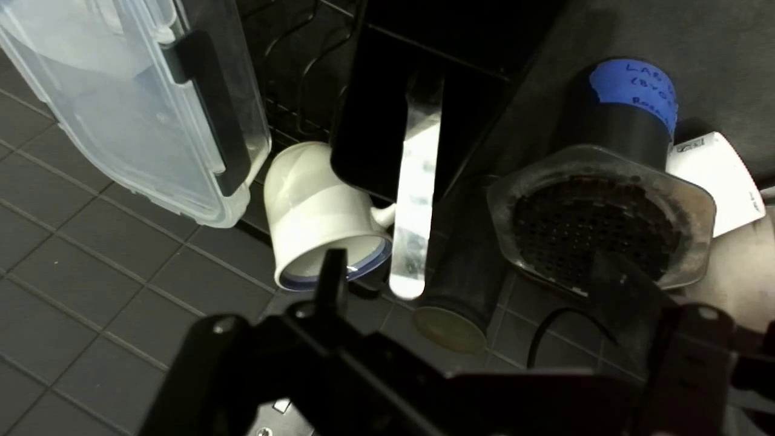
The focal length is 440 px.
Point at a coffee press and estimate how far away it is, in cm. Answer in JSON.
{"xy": [611, 231], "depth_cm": 19.9}
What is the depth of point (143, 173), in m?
0.31
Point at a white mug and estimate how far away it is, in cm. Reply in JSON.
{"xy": [321, 206], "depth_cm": 30.9}
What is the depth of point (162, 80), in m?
0.21
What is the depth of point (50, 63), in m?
0.26
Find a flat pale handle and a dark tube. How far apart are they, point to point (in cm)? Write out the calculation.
Flat pale handle: pixel (418, 200), depth: about 20.3 cm
Dark tube: pixel (466, 267), depth: about 33.6 cm
Gap in the image plane: about 6.4 cm
Depth gap = 33.6 - 20.3 = 13.3 cm
Total distance = sqrt(gap in the image plane^2 + depth gap^2) = sqrt(6.4^2 + 13.3^2) = 14.8 cm
